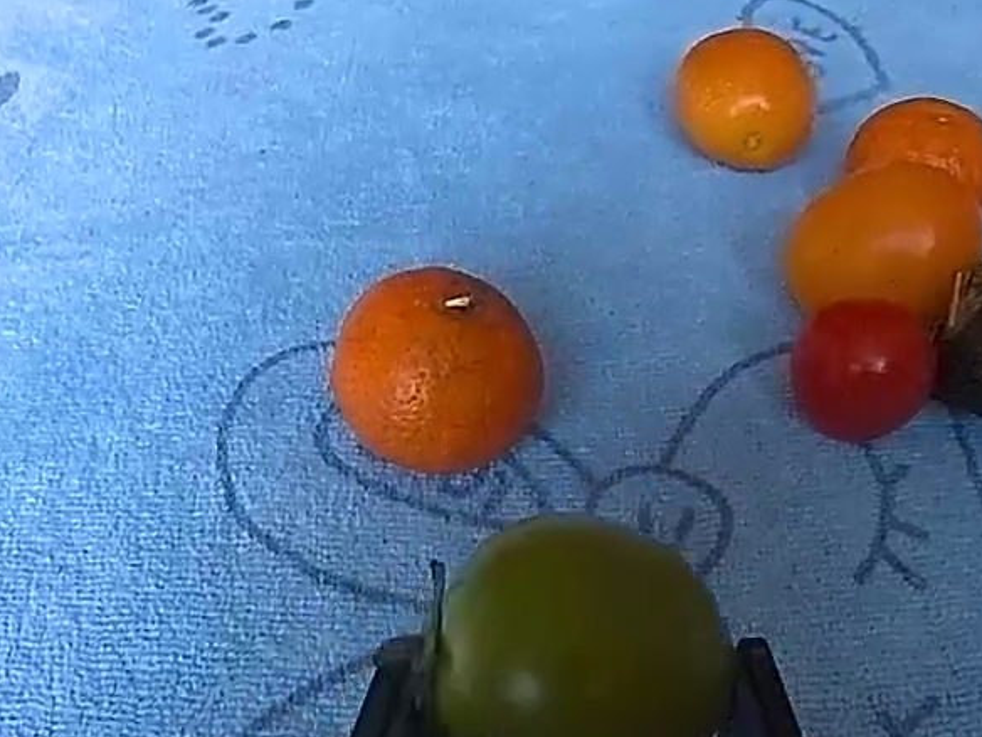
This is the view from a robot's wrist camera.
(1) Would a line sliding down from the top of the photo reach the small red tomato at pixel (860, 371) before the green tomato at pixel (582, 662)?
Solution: yes
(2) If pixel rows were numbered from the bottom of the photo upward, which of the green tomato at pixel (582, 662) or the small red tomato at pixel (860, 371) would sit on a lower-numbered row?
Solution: the green tomato
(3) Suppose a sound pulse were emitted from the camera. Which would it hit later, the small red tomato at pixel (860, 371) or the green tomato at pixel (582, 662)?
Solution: the small red tomato
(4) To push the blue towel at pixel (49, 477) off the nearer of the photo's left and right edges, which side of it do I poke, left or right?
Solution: right
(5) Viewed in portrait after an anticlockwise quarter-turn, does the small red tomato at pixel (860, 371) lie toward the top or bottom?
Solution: top
